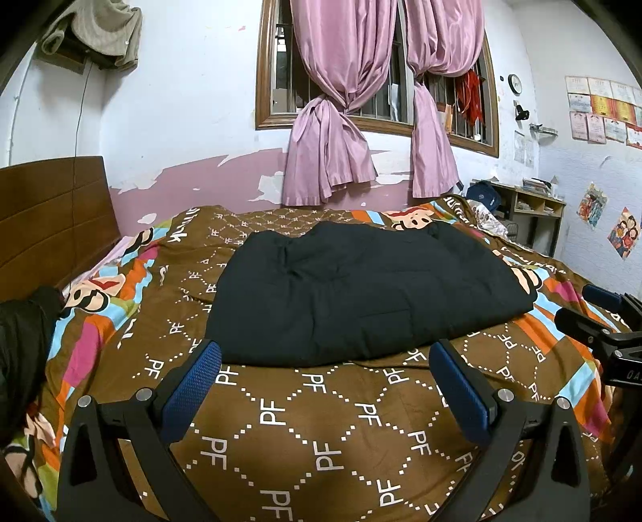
Seen from the camera, the spot at pixel (254, 137) lies at a depth of 106.4 centimeters.
Of the pair the spot at pixel (159, 188) and the spot at pixel (498, 348), the one farther out is the spot at pixel (159, 188).
Comparing the spot at pixel (194, 153) and the spot at pixel (501, 107), the smaller distance from the camera belongs to the spot at pixel (194, 153).
A string stretched from the spot at pixel (194, 153) to the spot at pixel (254, 137) would measure 31.8 centimeters.
Seen from the camera, the spot at pixel (155, 206) lies at a depth of 105.2 centimeters.
